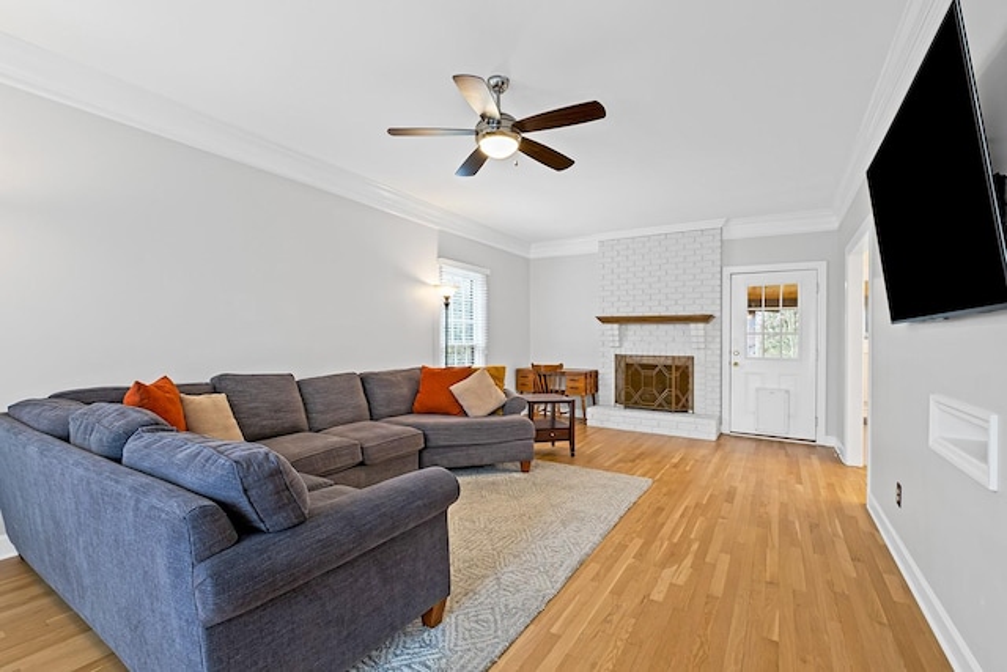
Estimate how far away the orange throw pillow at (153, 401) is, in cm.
253.3
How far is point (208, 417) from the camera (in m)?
2.83
